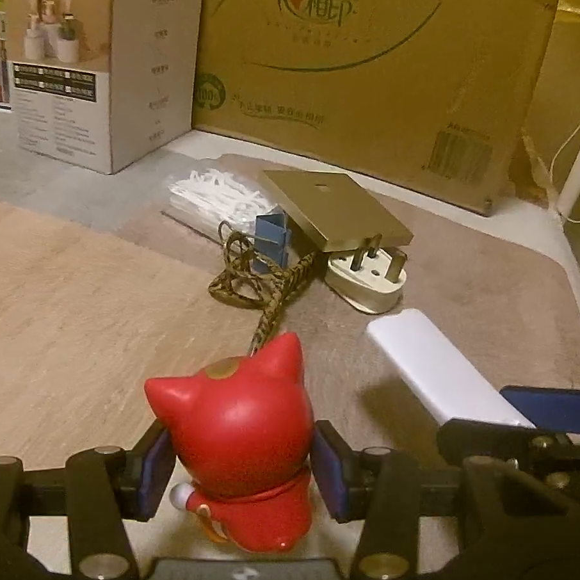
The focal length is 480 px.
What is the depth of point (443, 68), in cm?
35.0
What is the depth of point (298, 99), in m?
0.42
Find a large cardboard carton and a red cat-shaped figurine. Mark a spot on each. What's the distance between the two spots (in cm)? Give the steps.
Large cardboard carton: pixel (372, 41), depth: about 35.8 cm
Red cat-shaped figurine: pixel (237, 420), depth: about 13.0 cm
Offset in the image plane: about 28.9 cm
Depth offset = 35.8 - 13.0 = 22.8 cm
Total distance = sqrt(offset in the image plane^2 + depth offset^2) = sqrt(28.9^2 + 22.8^2) = 36.8 cm
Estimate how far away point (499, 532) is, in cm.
6.2
